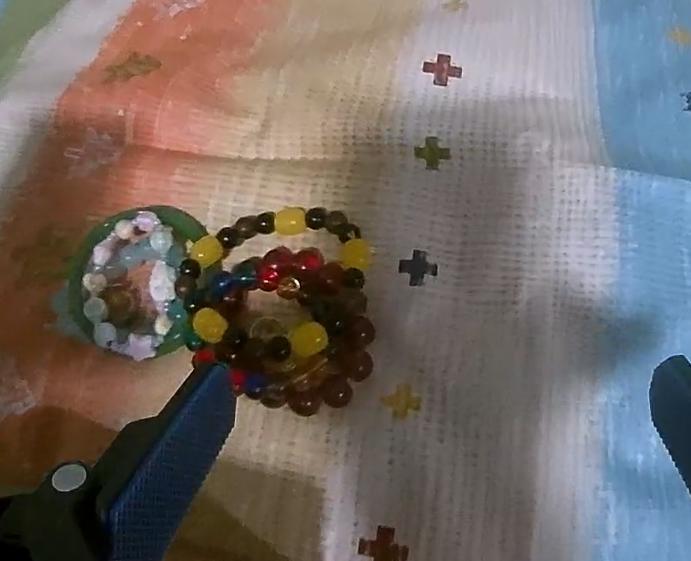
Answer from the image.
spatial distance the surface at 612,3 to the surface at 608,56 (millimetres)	53
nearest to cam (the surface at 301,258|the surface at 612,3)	surface at 301,258
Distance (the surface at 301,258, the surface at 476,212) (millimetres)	78
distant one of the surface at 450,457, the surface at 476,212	surface at 476,212
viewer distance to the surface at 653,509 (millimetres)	163
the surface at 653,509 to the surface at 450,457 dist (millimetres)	83
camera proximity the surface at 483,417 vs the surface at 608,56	surface at 483,417
